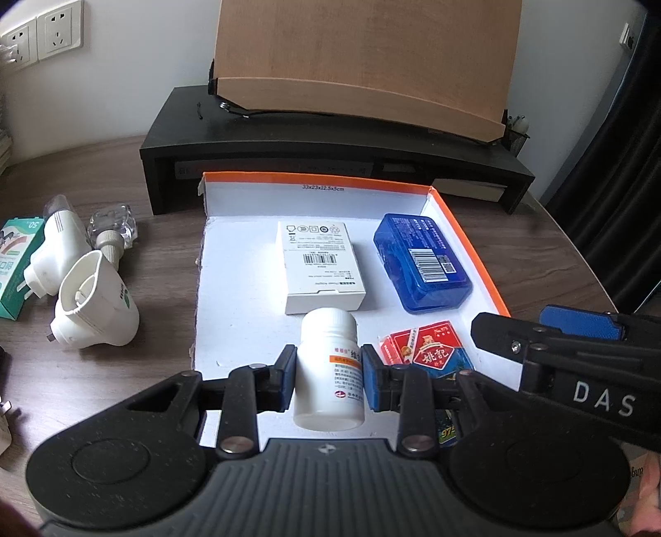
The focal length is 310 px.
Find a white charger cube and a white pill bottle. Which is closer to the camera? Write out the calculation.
White charger cube: pixel (322, 274), depth ~ 22.6 cm
White pill bottle: pixel (329, 366), depth ~ 13.0 cm
Compare the depths: 13.0 < 22.6
Closer: white pill bottle
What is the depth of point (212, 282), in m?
0.236
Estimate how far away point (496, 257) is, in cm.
33.6
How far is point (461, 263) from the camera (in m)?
0.264
